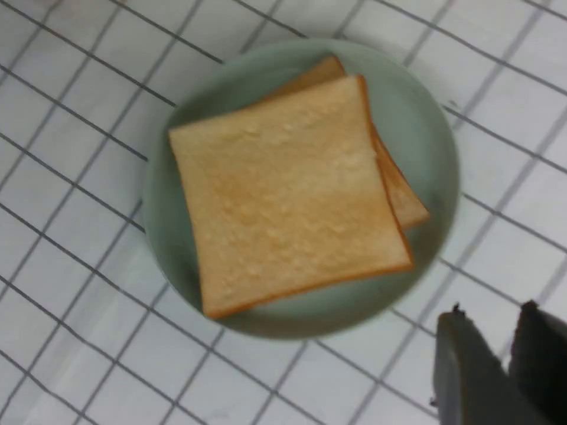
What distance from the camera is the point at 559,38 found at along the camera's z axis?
0.968 ft

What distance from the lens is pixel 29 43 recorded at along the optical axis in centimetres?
41.2

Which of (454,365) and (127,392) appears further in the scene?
(127,392)

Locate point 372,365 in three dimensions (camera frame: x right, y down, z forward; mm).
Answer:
(51, 88, 305)

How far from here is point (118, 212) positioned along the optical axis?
362 mm

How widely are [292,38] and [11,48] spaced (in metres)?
0.230

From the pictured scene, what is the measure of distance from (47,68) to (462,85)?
29.5 centimetres

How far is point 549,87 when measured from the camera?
0.972 feet

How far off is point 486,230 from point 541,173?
0.138 feet

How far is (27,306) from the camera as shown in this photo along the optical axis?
14.48 inches

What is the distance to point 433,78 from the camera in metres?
0.309

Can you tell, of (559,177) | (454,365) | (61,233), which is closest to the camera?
(454,365)

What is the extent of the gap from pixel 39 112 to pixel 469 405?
1.308ft

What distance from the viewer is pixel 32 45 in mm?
410

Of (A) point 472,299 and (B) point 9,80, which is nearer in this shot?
(A) point 472,299

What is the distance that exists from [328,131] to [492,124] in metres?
0.094

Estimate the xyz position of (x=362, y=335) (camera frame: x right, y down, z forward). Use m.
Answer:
(0.046, 0.071, 0.308)

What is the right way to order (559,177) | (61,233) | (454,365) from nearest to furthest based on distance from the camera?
(454,365)
(559,177)
(61,233)

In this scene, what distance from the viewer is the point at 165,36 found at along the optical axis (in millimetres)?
370

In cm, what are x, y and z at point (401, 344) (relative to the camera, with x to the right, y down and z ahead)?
(6.7, 7.5, 30.2)

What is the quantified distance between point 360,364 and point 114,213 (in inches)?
7.45

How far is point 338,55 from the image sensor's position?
0.320 metres

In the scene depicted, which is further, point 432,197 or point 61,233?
point 61,233
